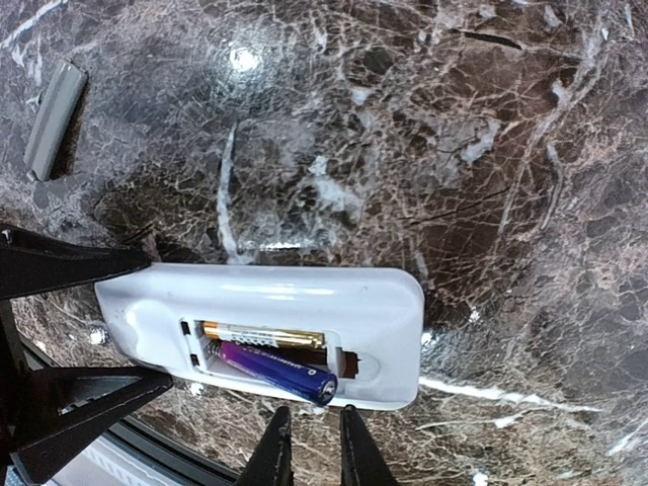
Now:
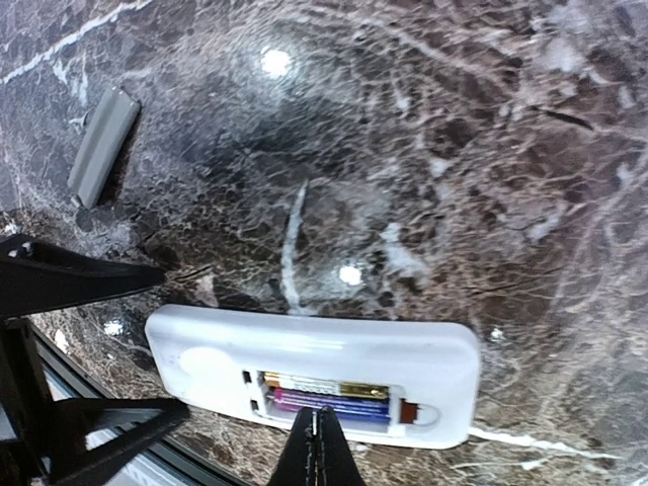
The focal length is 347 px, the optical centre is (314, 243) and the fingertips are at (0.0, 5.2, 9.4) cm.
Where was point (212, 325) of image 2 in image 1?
[152, 276]
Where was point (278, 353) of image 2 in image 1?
[215, 301]
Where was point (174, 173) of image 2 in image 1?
[117, 135]
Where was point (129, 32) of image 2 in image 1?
[78, 10]
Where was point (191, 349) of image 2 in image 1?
[134, 302]
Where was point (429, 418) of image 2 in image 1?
[371, 370]
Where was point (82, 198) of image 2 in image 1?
[37, 173]
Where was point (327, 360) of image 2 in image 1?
[262, 307]
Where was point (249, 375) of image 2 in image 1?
[187, 325]
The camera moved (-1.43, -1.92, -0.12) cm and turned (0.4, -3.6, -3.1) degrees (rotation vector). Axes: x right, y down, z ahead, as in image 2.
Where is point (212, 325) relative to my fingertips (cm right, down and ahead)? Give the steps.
Same point in image 1: (152, 276)
Lens distortion: noticeable, but triangulation still works here
With the camera's turn undone = (152, 276) rotated by (-0.4, 3.6, 3.1) degrees = (176, 270)
Disparity in y = 270 - 325 = -55 px
Pixels from centre = 270 - 243 = 27 px
Depth = (focal length · move down - pixels from centre · move ahead) / disparity = (347 · (-1.92) - 27 · (-0.12)) / (-55) = (-666.24 - (-3.24)) / (-55) = -663 / (-55) = 12.1 cm
Right of the camera ≈ -3.8 cm
Down from the camera ≈ 3.0 cm
From the fingertips = (right, down, depth) - fingertips = (-3.8, 3.0, 12.1) - (0.0, 5.2, 9.4) = (-3.8, -2.2, 2.7) cm
Between the fingers? no
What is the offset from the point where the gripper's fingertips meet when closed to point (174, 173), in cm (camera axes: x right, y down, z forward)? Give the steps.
Same point in image 1: (117, 135)
Lens distortion: too large to triangulate
Depth ≈ 12.6 cm
Right of the camera ≈ -5.5 cm
Down from the camera ≈ -2.8 cm
From the fingertips = (right, down, depth) - fingertips = (-5.5, -2.8, 12.6) - (0.0, 5.2, 9.4) = (-5.5, -8.0, 3.2) cm
Between the fingers? no
